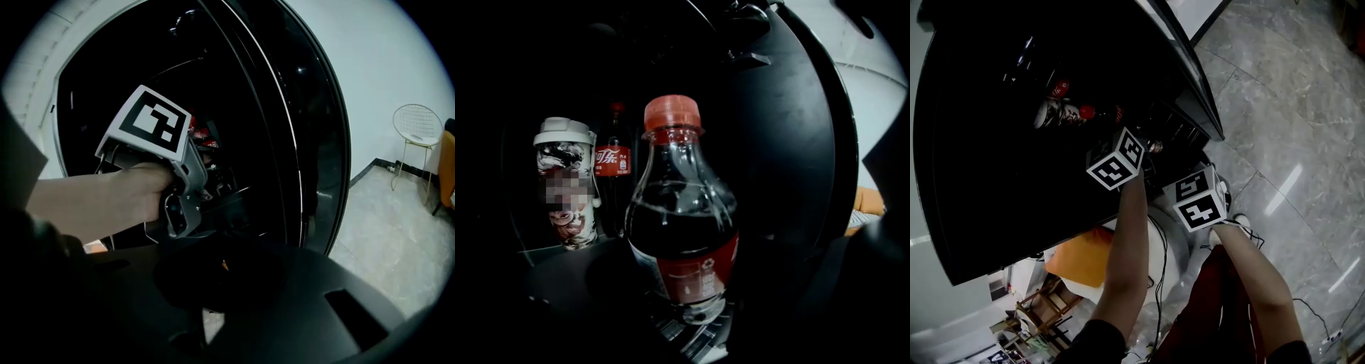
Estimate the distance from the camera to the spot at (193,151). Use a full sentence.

The image puts the spot at (193,151) at a depth of 12 centimetres.

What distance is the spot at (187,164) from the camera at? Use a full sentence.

The z-distance from the camera to the spot at (187,164) is 12 centimetres.

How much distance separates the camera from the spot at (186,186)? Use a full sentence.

Looking through the camera, the spot at (186,186) is about 12 centimetres away.

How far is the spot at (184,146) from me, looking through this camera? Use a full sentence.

Seen from the camera, the spot at (184,146) lies at a depth of 12 centimetres.

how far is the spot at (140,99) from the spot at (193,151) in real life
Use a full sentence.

The straight-line distance between the spot at (193,151) and the spot at (140,99) is 9 centimetres.

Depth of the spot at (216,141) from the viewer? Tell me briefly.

The depth at the spot at (216,141) is 35 centimetres.

